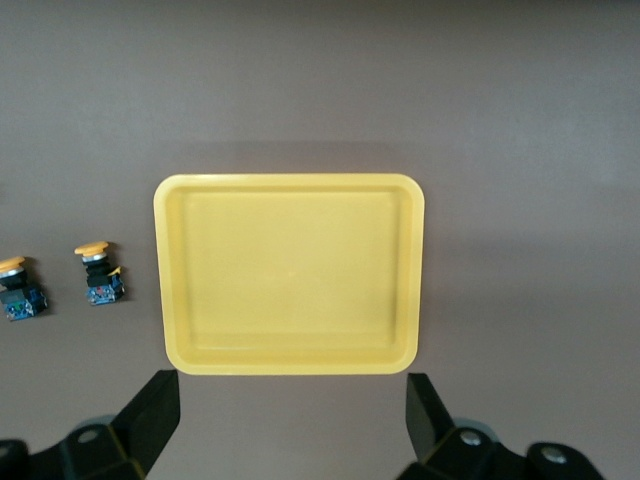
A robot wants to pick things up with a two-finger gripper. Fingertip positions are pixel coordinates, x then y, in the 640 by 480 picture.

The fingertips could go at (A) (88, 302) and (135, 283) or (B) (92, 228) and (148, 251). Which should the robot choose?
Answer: A

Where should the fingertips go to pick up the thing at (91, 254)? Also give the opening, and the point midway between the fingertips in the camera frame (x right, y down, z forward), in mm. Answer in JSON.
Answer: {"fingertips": [[86, 242], [124, 298]], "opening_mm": 90, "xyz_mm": [-290, 39, 514]}

